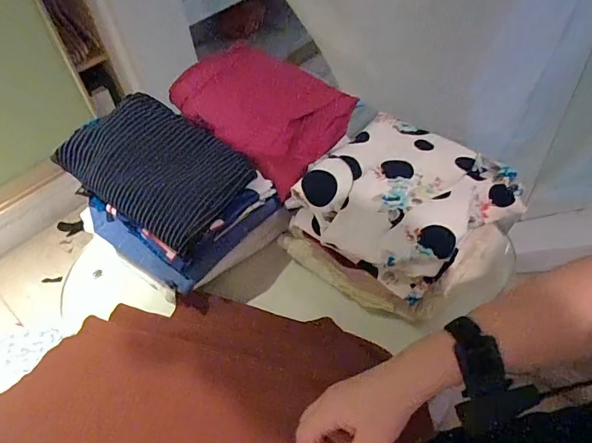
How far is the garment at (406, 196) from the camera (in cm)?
56.5
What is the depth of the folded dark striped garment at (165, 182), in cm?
57.1
